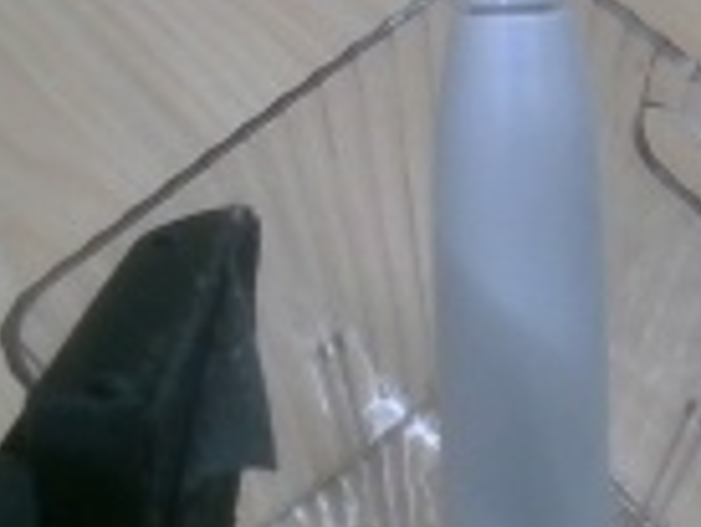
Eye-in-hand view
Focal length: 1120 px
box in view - yes
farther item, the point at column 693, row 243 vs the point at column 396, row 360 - the point at column 396, row 360
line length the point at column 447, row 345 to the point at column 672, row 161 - 4.1 cm
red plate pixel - not in frame
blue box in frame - no
